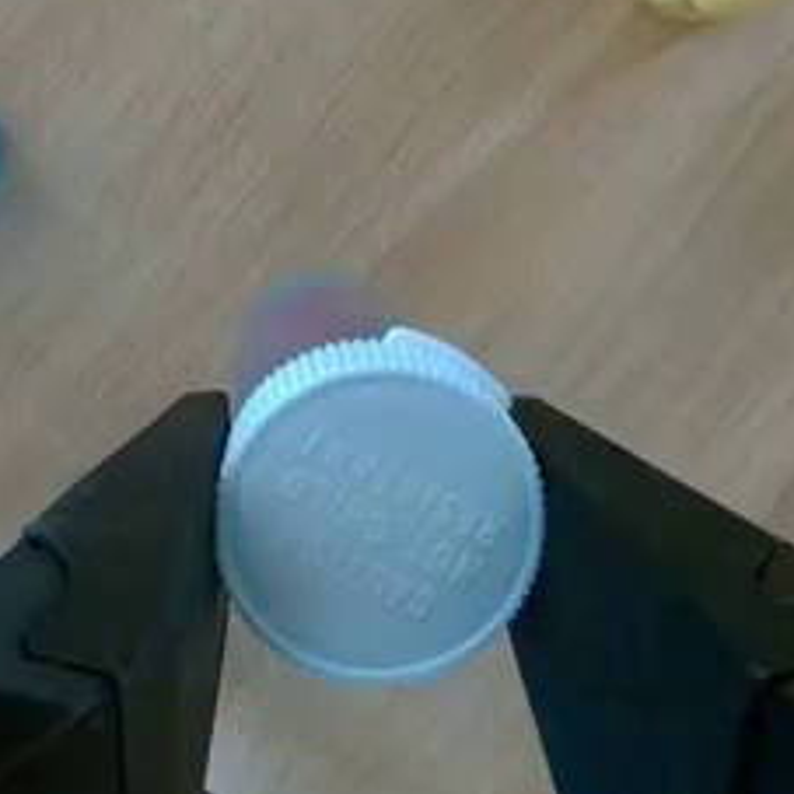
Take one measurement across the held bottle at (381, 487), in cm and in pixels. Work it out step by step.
Physical span ≈ 2.8 cm
Endpoints: (381, 334), (381, 680)
Span in the image = 680 - 334 = 346 px
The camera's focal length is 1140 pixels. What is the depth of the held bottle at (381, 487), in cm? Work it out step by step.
Distance from the camera = focal length · physical span / span in the image = 1140 · 2.8 / 346 = 9.2 cm
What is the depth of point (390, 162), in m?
0.160
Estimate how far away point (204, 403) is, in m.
0.102
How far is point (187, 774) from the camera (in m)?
0.077
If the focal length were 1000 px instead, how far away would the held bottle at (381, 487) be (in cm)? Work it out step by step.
Distance from the camera = focal length · physical span / span in the image = 1000 · 2.8 / 346 = 8.1 cm
